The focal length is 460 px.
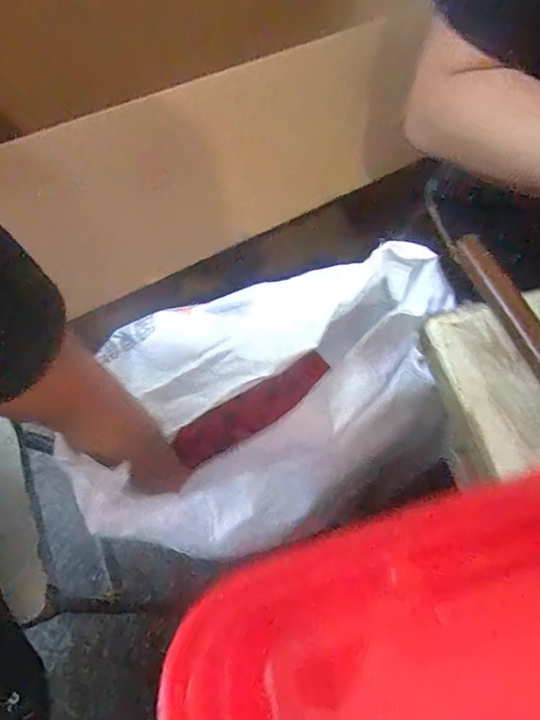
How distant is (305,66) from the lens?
24.26 inches

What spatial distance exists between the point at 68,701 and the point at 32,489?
208 mm

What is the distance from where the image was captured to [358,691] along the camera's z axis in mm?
179

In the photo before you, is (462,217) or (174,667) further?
(462,217)

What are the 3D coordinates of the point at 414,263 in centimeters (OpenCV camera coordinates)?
(14.4, -9.6, 46.1)

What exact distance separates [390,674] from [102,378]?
306mm

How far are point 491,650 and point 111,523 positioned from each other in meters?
0.28

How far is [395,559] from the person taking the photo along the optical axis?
0.596 feet

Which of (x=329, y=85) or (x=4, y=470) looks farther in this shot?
(x=329, y=85)

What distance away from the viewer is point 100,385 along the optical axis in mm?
396

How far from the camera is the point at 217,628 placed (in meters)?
0.15

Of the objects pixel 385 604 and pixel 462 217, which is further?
pixel 462 217

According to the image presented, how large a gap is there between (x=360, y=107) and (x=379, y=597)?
0.63m

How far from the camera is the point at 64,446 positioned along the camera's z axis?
418 mm

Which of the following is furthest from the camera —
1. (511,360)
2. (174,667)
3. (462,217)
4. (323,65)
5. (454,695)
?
(462,217)

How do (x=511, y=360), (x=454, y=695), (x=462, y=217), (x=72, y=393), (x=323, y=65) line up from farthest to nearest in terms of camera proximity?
(x=462, y=217) → (x=323, y=65) → (x=72, y=393) → (x=511, y=360) → (x=454, y=695)

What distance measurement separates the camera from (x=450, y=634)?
0.595 ft

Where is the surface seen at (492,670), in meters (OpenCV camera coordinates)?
(0.085, 0.118, 0.176)

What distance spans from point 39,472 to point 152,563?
6.47 inches

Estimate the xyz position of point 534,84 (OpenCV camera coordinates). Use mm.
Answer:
(227, -236, 396)

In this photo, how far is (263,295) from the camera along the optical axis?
1.620ft

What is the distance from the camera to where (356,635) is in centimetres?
18.3

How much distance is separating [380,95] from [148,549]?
2.029 feet
